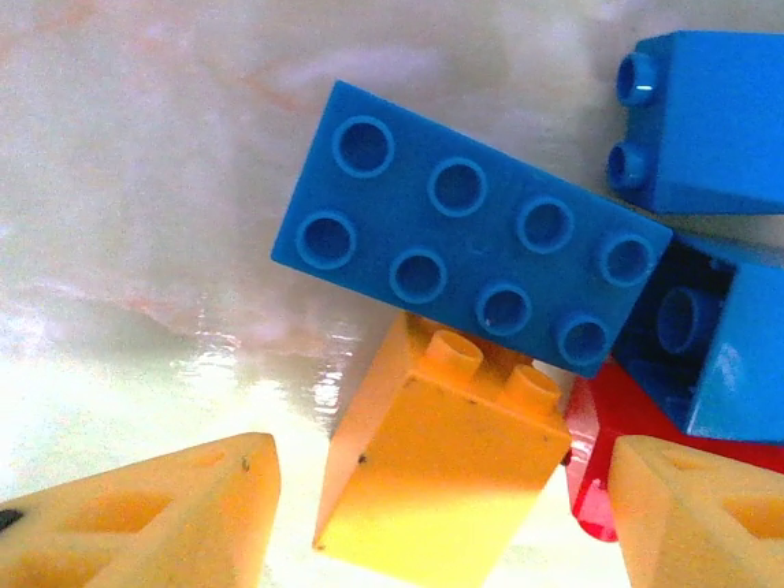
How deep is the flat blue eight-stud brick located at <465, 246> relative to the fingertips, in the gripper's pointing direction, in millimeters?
12 millimetres
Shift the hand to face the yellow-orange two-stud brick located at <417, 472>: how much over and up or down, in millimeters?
4 millimetres left; 3 millimetres down
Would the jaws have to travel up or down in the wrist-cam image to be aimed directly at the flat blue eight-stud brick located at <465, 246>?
up
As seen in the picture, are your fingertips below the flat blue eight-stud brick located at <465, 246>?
yes
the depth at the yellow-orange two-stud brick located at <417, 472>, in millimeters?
90 millimetres
